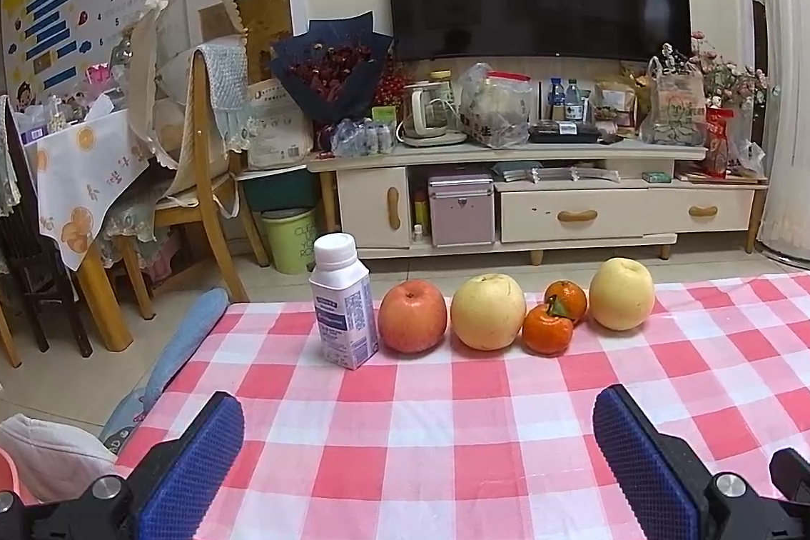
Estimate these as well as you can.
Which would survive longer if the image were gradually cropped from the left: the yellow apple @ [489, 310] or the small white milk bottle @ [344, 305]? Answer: the yellow apple
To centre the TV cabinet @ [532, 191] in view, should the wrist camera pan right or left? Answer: right
